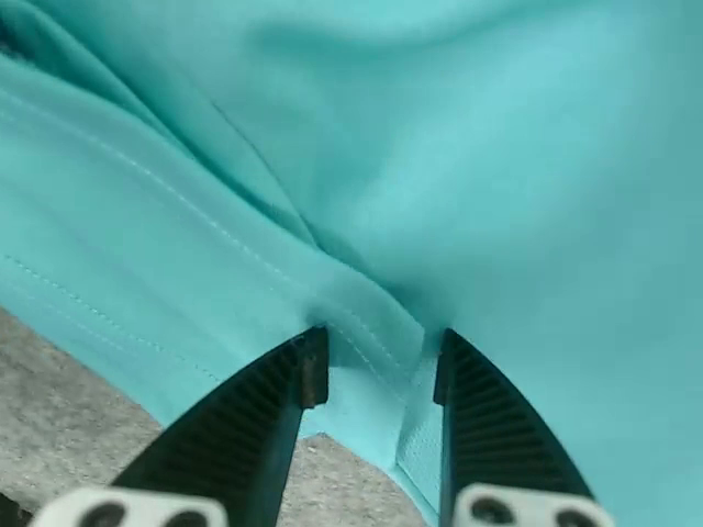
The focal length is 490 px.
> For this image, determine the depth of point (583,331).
approximately 5 in
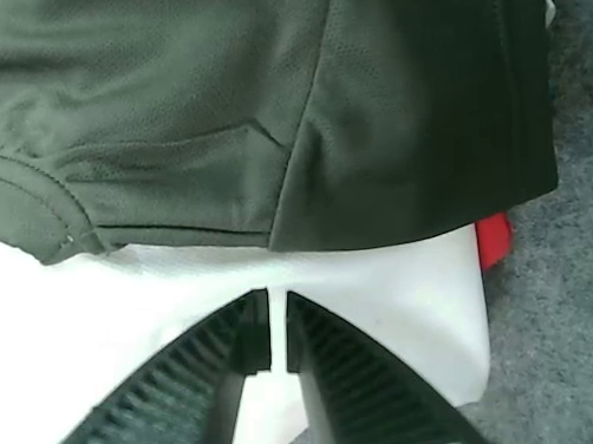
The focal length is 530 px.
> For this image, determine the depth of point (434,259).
approximately 7 in
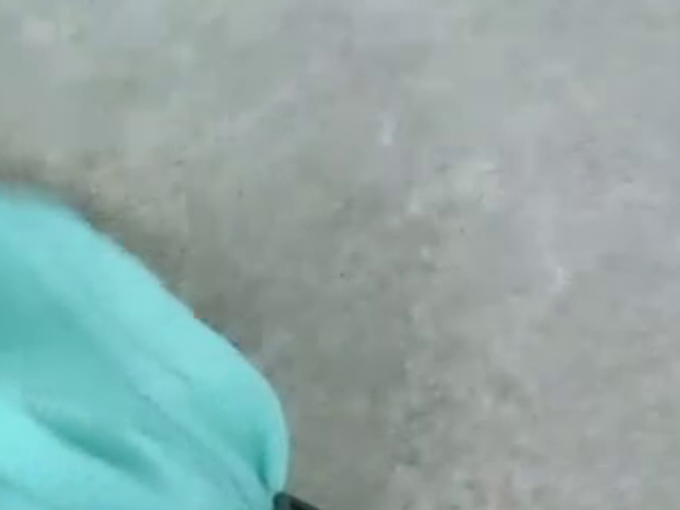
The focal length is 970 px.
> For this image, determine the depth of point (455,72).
approximately 14 in
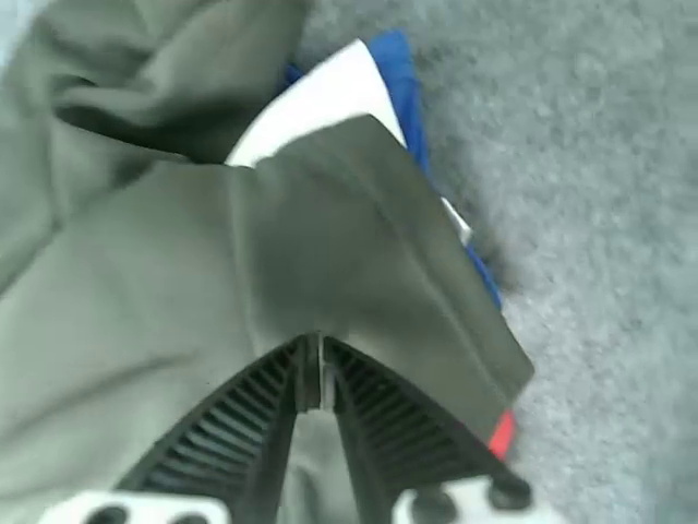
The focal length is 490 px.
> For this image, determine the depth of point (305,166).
approximately 5 in
